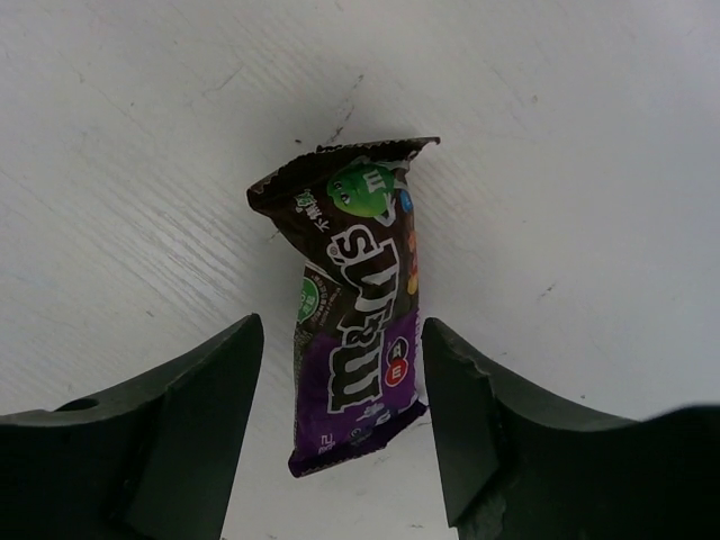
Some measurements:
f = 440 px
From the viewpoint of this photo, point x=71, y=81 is 139 mm away.
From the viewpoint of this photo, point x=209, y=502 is 96 mm away.
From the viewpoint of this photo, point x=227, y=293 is 167 mm away.
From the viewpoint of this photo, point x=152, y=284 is 163 mm away.
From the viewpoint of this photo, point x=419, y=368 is 185 mm away.
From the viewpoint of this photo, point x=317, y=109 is 148 mm away.
